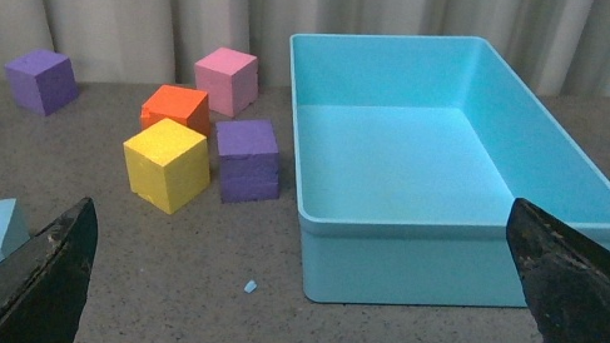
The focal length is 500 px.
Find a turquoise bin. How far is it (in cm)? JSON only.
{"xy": [421, 137], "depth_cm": 60.3}
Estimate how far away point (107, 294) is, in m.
0.410
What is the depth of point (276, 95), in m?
0.705
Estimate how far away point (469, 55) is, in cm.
62.7
